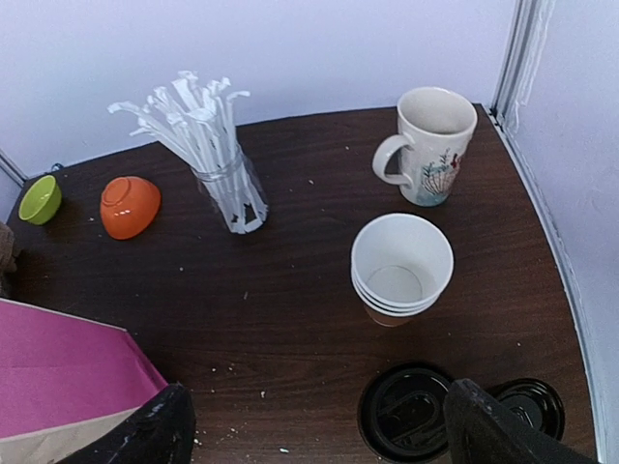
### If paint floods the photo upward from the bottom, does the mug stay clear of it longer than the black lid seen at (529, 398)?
Yes

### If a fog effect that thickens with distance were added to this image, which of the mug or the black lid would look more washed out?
The mug

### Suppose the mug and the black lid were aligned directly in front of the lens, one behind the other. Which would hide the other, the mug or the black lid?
The black lid

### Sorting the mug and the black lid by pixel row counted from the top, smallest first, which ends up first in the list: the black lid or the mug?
The mug

